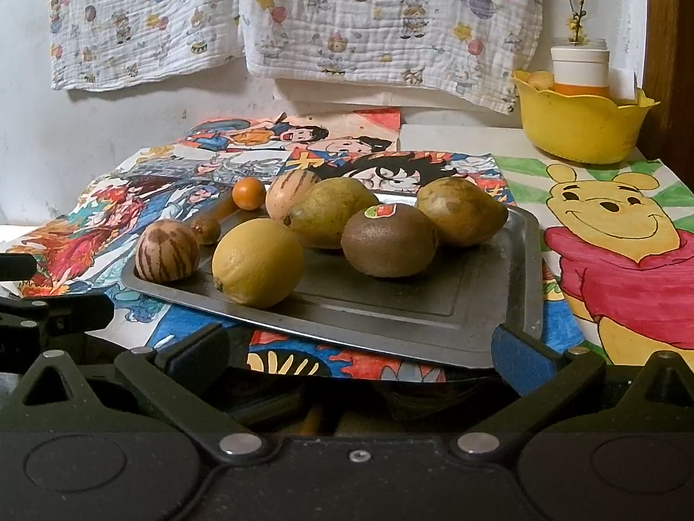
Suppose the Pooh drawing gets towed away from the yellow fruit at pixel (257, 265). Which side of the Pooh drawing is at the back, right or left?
left
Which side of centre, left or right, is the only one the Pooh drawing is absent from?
left
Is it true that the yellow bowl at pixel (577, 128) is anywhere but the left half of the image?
yes
